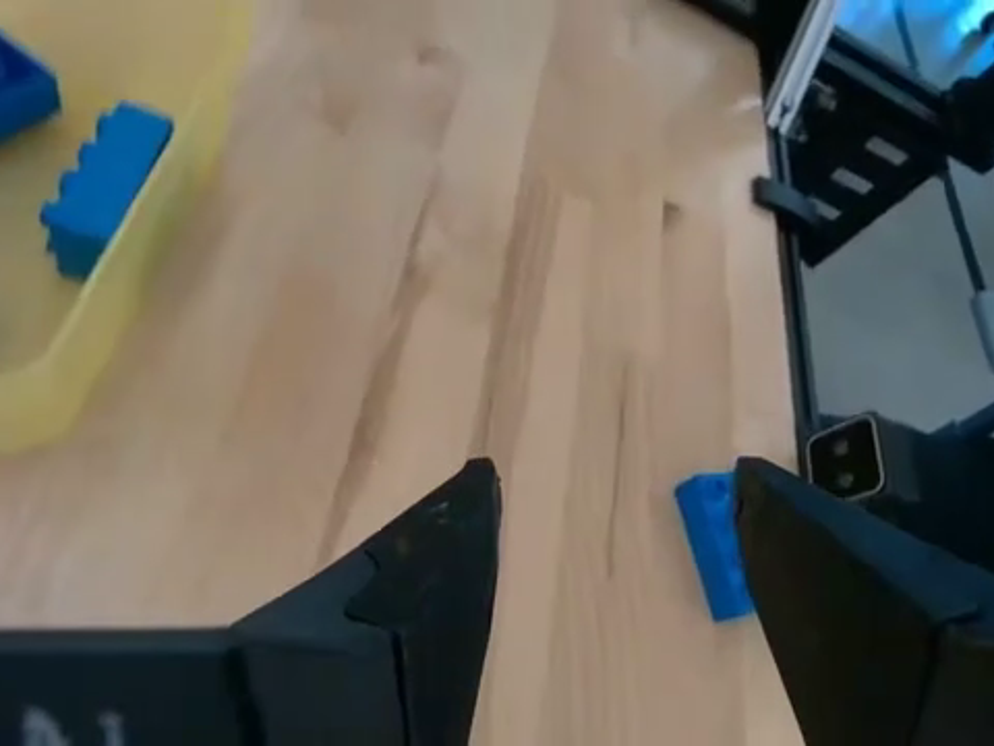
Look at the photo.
How much further along its pointing direction must the tool tip go to reach the level of the blue block in centimetres? Reply in plain English.
Answer: I'd say 15.7 cm.
Figure out if the end effector must move up or down in its own image frame to point at the blue block. Reply in plain English.
Answer: Looks like down.
Compute the lateral displacement of the blue block from the center of the fingertips. I need it in centimetres. Reply in plain English.
Answer: 6.2 cm to the right.
